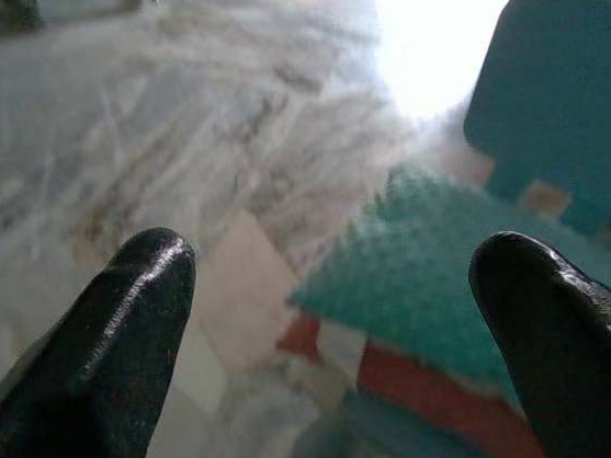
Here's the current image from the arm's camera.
| the spot at pixel x=398, y=363 z distance from camera | 438mm. |
| estimated 3D distance, the spot at pixel x=402, y=144 to the spot at pixel x=536, y=415 | 1242mm. |
| camera depth of the spot at pixel x=149, y=325 | 76mm. |
| camera-to-spot at pixel x=536, y=415 distance | 80mm. |
